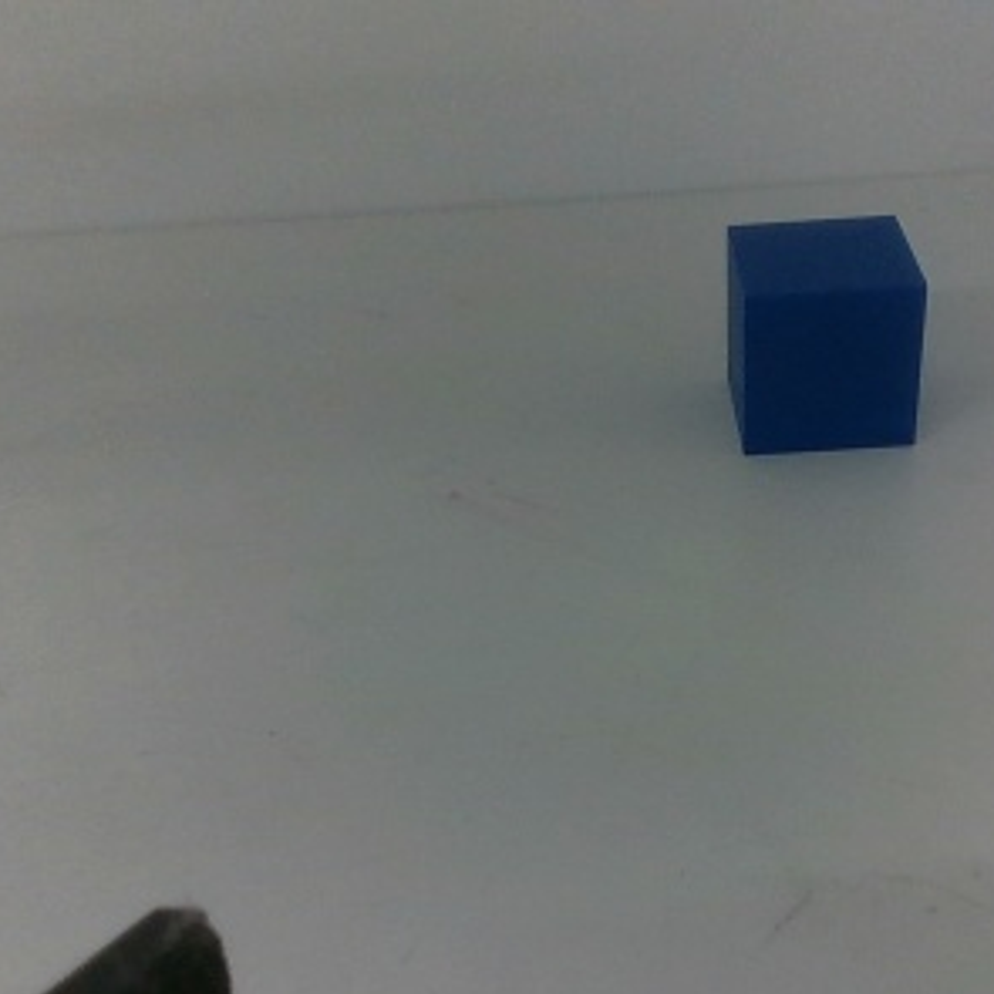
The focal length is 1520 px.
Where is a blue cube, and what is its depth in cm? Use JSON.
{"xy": [827, 288], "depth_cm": 42.1}
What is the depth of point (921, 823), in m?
0.320
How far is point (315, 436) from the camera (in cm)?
47.5
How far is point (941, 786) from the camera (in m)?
0.330
